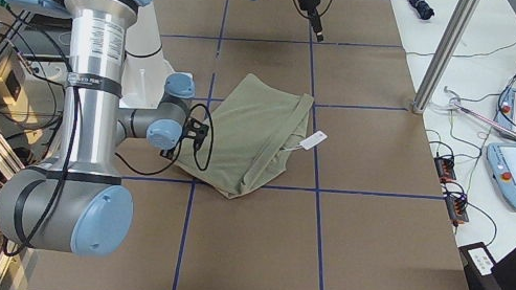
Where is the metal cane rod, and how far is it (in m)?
(457, 104), 1.622 m
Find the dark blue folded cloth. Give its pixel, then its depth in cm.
(422, 7), 198.2 cm
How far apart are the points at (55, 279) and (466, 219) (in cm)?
128.2
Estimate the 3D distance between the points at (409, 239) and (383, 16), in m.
1.205
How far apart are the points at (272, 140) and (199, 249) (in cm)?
47.2
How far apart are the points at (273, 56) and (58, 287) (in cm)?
119.9
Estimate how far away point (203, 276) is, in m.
1.064
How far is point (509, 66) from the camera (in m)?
1.763
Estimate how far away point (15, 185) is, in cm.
63.0
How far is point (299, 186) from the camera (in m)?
1.242
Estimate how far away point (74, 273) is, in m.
1.066
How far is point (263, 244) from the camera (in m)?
1.120
